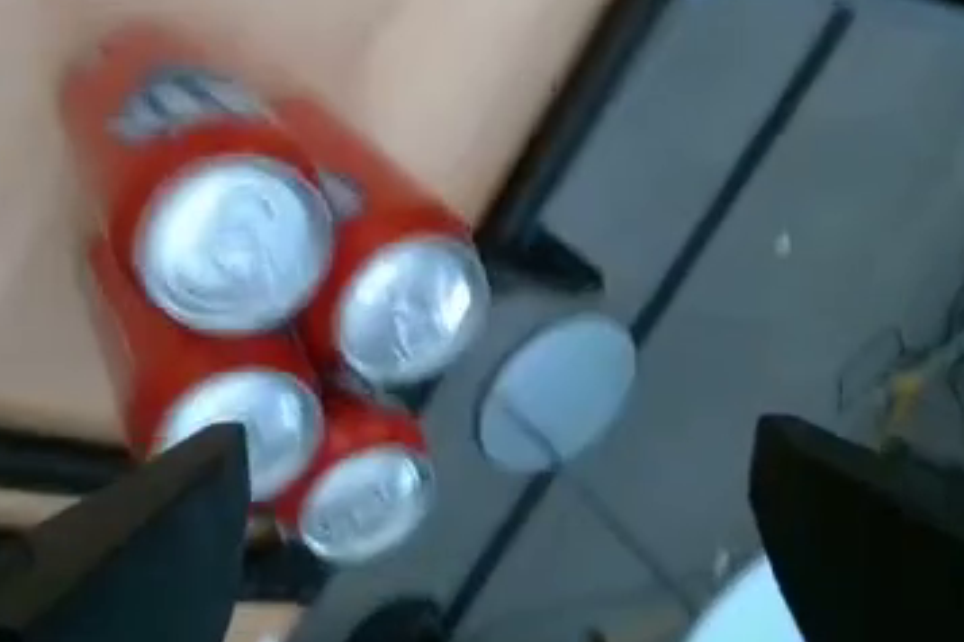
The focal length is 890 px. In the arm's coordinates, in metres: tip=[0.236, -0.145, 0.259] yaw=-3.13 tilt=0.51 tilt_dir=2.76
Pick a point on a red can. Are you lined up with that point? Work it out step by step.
Red can: at (206, 198)
Spot straight below the gripper: (90, 15)
Offset right in the image ≈ 0.007 m
Offset up in the image ≈ -0.028 m
Image right, in the arm's axes = (cos(yaw), sin(yaw)) = (cos(-3.13), sin(-3.13)) = (-1.000, -0.012)
Image up, in the arm's axes = (-sin(yaw), cos(yaw)) = (0.012, -1.000)
Move = offset right × image right + offset up × image up = 0.007 × (-1.000, -0.012) + (-0.028) × (0.012, -1.000) = (-0.007, 0.028) m
New position = tip + move = (0.236, -0.145) + (-0.007, 0.028) = (0.229, -0.117) m
Distance to move = √((-0.007)² + 0.028²) = 0.029 m
Lined up (within 0.02 m)? 0.029 ≥ 0.02, so no
